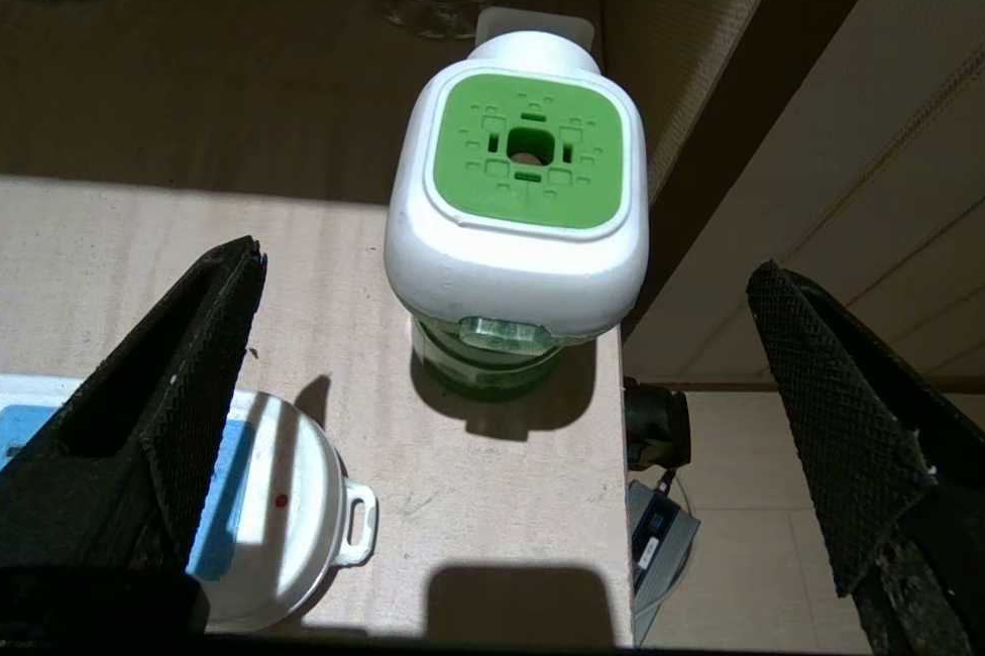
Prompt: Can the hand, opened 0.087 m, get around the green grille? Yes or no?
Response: Yes

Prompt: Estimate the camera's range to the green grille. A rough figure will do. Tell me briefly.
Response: Looks like 0.14 m.

